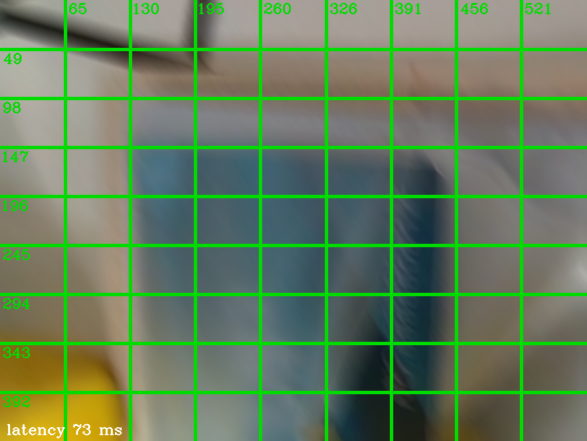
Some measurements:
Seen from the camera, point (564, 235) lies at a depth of 3.3 inches.
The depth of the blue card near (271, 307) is 4.1 inches.
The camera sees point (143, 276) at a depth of 4.7 inches.
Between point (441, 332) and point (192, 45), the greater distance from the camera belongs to point (192, 45).
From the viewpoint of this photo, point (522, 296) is 3.4 inches away.
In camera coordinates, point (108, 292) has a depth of 5.2 inches.
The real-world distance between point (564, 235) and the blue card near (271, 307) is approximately 1.8 inches.
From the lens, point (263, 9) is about 4.3 inches away.
